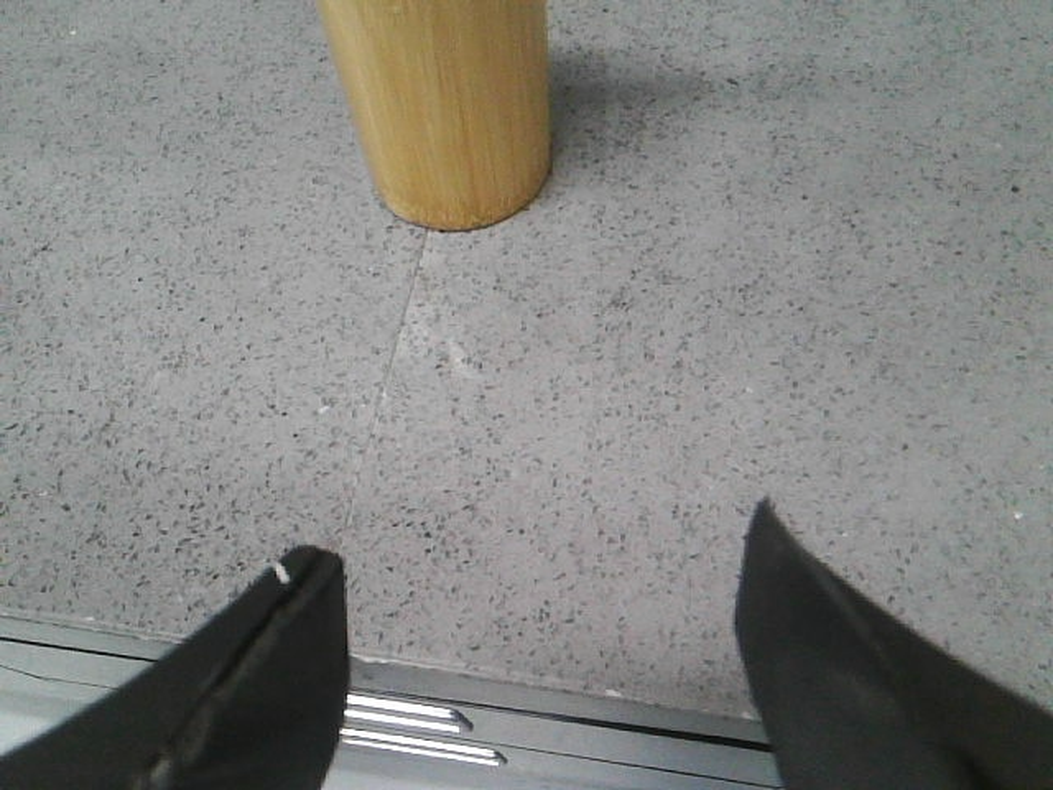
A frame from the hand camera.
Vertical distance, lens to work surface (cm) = 26.2
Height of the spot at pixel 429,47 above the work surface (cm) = 9.1
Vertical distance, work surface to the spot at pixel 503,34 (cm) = 9.0
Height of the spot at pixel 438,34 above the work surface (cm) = 9.6
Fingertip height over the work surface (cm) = 14.6
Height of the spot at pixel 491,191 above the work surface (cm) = 2.2
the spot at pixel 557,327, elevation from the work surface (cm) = 0.0
